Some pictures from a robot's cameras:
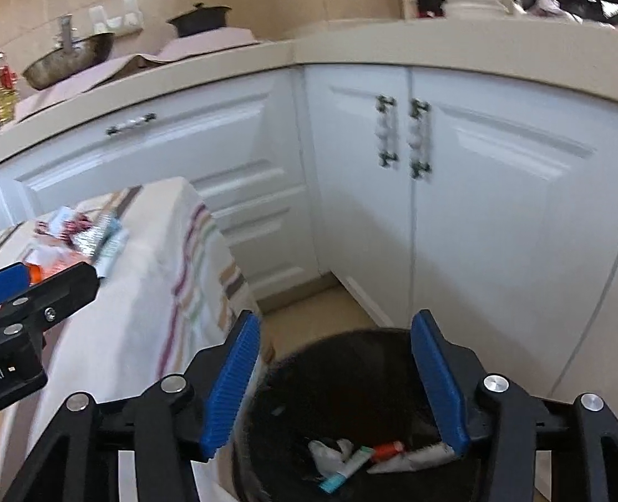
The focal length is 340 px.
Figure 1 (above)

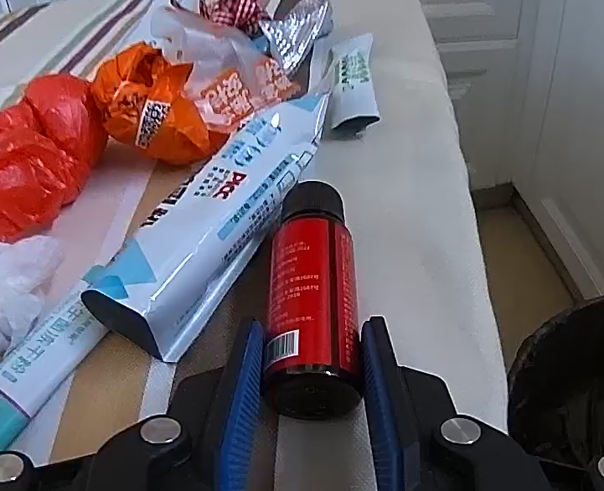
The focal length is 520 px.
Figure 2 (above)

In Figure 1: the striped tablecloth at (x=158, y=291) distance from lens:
30 cm.
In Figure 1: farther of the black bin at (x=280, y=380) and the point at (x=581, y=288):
The black bin at (x=280, y=380).
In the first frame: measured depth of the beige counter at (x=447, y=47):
31 cm.
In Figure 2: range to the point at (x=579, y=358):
36 cm.
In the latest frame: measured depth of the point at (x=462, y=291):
15 cm.
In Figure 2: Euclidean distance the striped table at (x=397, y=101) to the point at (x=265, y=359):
16 cm.
